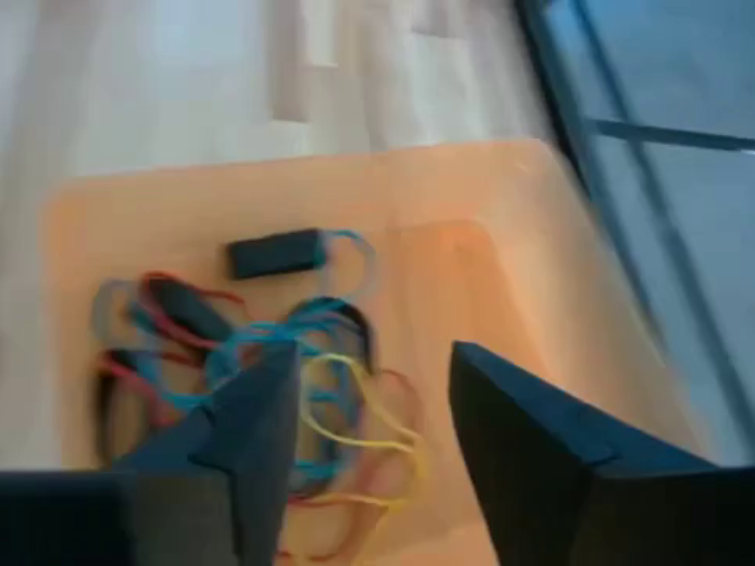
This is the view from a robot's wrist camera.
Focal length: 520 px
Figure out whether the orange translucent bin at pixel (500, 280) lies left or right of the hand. It's right for the orange translucent bin at pixel (500, 280).
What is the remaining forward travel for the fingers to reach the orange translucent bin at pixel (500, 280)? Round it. 20 centimeters along the approach axis.
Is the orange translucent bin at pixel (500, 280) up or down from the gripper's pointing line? In the gripper's frame, the vertical direction toward the orange translucent bin at pixel (500, 280) is down.
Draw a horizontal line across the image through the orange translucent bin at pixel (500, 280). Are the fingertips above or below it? The fingertips appear below the orange translucent bin at pixel (500, 280) in the image.
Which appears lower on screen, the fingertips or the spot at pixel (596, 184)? In the photo, the fingertips appear lower than the spot at pixel (596, 184).
